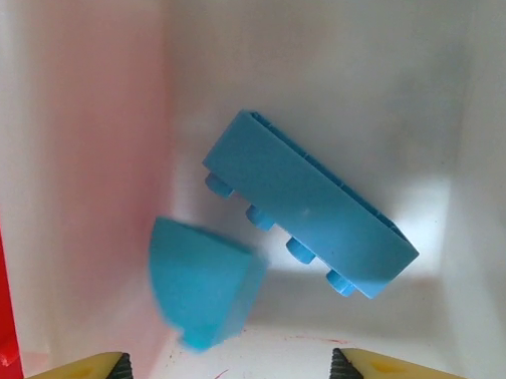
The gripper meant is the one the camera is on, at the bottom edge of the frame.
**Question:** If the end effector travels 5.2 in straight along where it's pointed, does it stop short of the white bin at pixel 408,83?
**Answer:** no

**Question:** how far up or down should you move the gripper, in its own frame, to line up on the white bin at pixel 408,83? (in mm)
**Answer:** up 58 mm

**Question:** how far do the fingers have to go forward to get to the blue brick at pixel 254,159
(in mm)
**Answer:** 36 mm

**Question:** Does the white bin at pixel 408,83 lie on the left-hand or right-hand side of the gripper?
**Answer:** right

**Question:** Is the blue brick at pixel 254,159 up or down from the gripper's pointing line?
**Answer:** up

